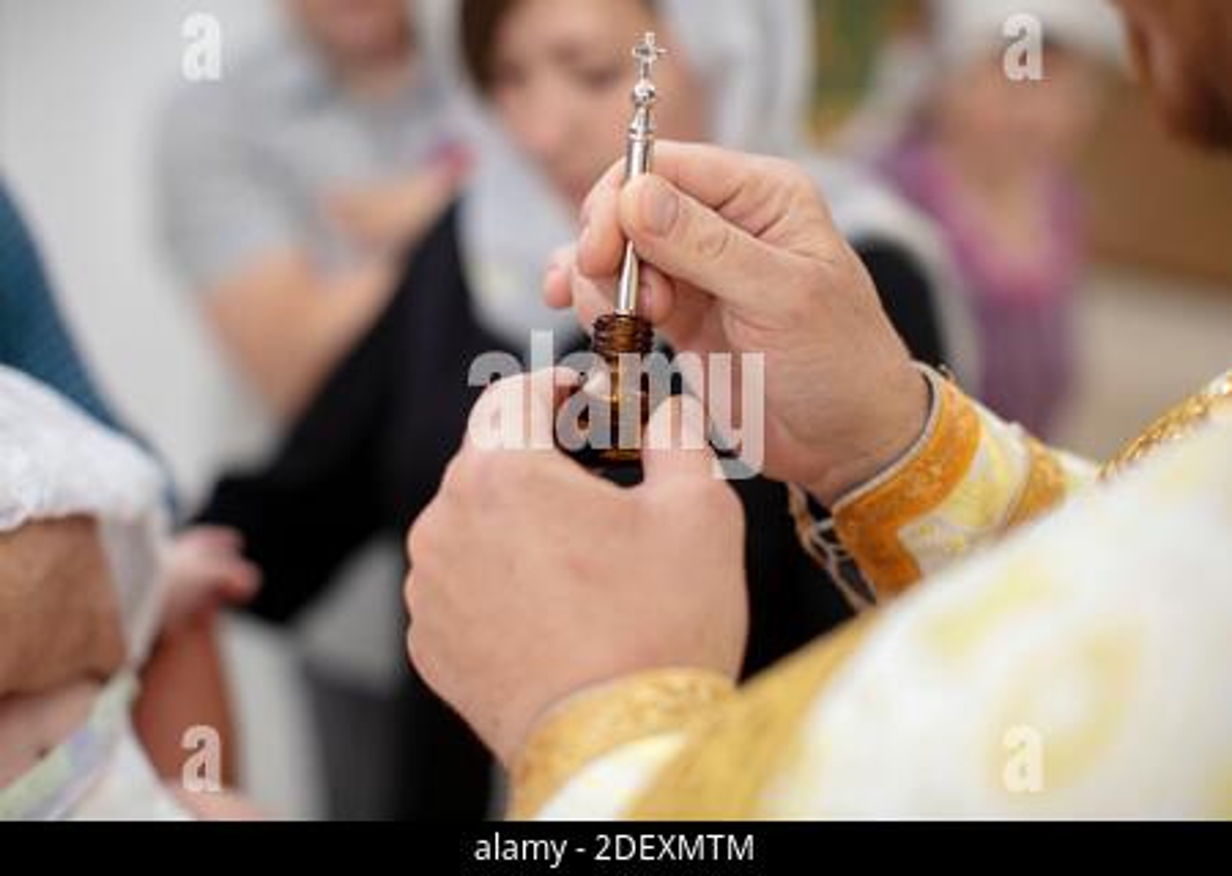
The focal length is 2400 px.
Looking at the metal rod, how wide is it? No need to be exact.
7 millimeters
